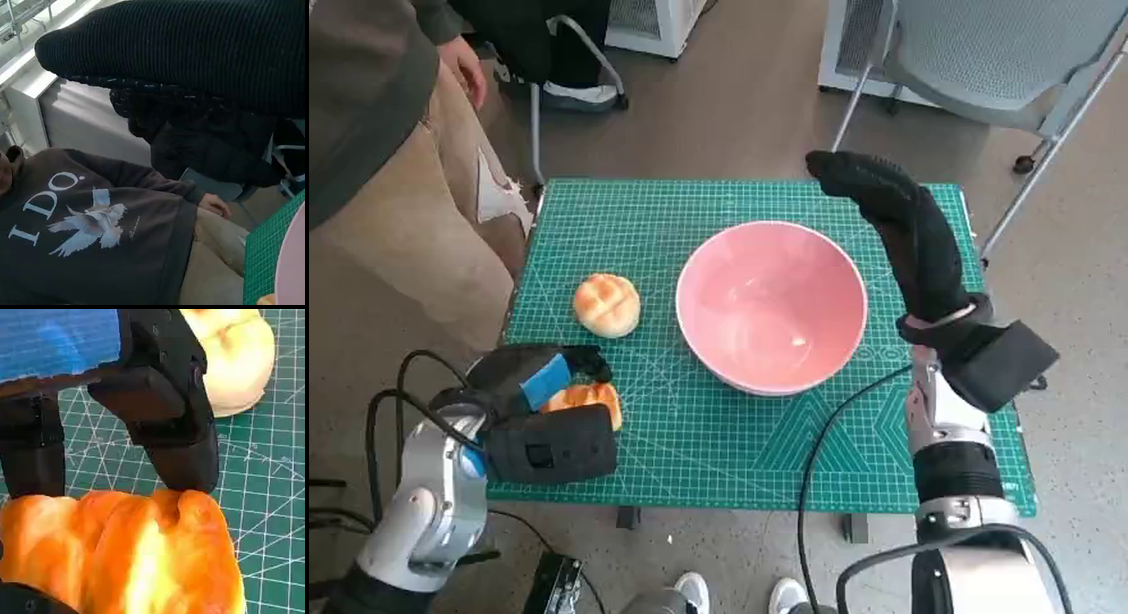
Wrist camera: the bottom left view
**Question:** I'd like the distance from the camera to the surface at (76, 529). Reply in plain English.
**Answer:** It's 5.5 inches away.

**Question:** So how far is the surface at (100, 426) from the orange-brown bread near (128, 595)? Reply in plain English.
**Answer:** About 4.7 inches apart.

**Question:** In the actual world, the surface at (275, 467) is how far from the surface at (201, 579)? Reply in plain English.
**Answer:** Best guess: 3.4 inches.

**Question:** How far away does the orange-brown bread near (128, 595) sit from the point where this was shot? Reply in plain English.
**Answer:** That's 5.0 inches.

